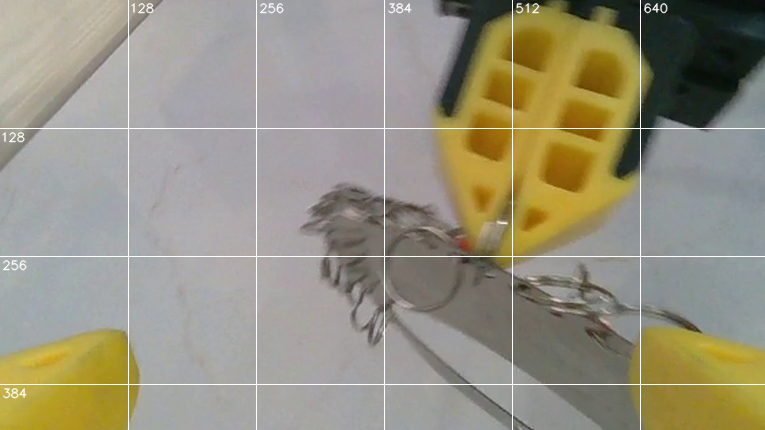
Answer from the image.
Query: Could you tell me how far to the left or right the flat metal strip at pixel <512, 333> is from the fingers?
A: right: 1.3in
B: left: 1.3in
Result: A: right: 1.3in
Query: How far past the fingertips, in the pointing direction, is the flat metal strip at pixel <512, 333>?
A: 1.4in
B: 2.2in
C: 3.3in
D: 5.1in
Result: A: 1.4in
